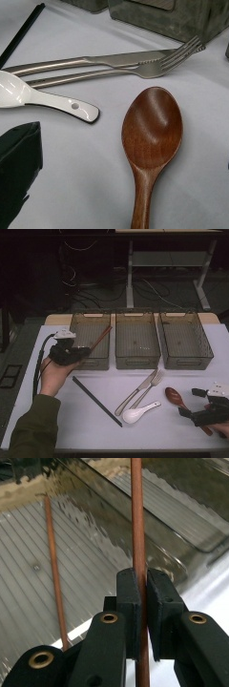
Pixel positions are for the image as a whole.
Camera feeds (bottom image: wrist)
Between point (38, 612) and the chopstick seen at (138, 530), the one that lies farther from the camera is point (38, 612).
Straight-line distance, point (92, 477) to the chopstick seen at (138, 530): 7 inches.
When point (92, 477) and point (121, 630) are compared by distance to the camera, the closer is point (121, 630).
